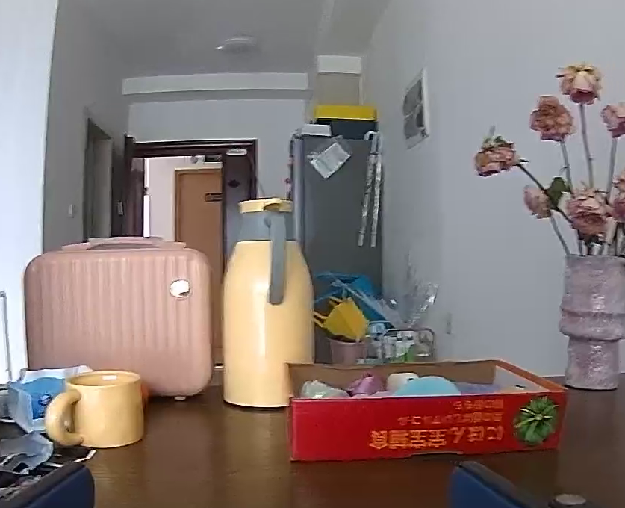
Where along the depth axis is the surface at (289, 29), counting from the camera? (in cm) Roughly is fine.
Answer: Approximately 381cm.
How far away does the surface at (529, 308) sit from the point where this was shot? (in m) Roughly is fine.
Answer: Roughly 1.58m.
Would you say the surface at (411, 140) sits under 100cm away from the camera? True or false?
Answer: false
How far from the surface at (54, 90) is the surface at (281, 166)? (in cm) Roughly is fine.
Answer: I'd say 245cm.
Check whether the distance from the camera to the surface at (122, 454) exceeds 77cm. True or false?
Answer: false
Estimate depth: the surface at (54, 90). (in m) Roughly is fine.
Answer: I'd estimate 2.91m.
